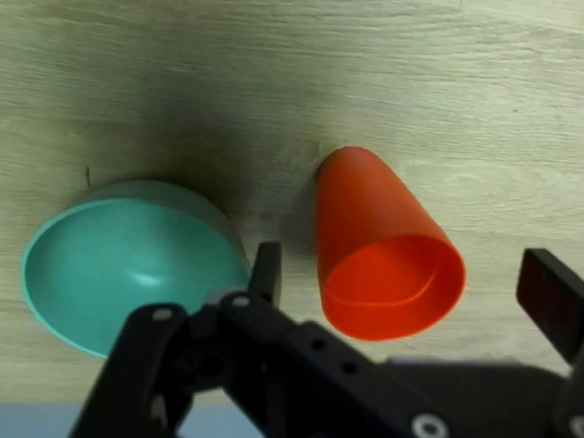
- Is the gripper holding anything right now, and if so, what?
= No, it doesn't appear to be holding anything.
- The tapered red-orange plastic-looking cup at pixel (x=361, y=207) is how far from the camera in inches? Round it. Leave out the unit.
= 10
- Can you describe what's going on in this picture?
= A black robotic gripper reaches in from the bottom of the view over a light wood-grain surface. A red-orange cup stands between its open jaws, and a teal bowl sits to the left. A strip of pale blue shows along the lower left edge.
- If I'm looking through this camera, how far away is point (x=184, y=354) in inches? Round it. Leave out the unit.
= 4
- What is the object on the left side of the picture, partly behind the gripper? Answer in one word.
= Bowl
